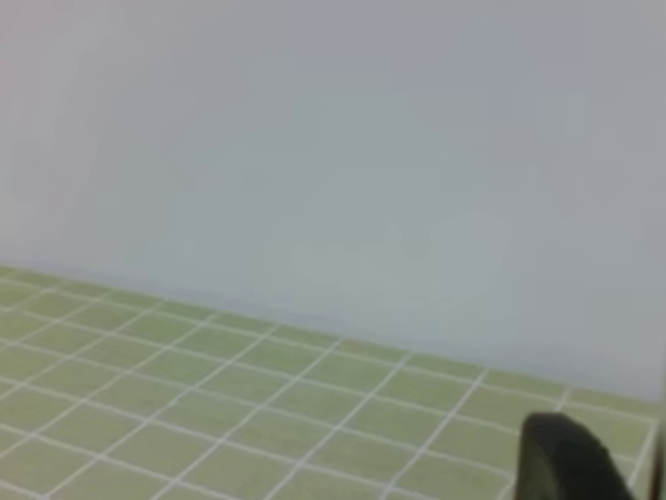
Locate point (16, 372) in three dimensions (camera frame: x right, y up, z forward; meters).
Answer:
(-0.194, -0.075, 0.558)

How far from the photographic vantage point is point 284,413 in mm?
506

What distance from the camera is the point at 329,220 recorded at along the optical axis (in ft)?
1.920

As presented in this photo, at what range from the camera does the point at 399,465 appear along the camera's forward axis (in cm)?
45.6

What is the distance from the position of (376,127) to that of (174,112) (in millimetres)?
148

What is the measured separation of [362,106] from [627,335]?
0.195 metres

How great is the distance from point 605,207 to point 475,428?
13.5 centimetres

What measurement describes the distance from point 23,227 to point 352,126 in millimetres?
311

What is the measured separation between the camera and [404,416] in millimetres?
501

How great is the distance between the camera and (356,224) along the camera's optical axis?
577 mm

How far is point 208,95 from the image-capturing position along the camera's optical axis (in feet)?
1.966

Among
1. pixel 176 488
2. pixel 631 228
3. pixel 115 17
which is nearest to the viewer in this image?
pixel 176 488

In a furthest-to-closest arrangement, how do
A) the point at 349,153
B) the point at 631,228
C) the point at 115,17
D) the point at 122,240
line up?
the point at 122,240 → the point at 115,17 → the point at 349,153 → the point at 631,228

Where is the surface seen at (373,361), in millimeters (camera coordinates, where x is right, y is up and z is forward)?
(25, -68, 566)

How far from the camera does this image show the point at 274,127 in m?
0.583

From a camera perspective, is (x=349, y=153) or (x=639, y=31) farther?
(x=349, y=153)

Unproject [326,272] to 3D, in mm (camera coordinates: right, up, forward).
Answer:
(-4, -15, 599)

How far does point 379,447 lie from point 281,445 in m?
0.050

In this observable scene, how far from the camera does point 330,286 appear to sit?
60.0 cm

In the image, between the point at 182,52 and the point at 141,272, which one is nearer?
the point at 182,52

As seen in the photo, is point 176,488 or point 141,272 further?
point 141,272

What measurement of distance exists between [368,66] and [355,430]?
20.7 cm

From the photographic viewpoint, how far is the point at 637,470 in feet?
1.473
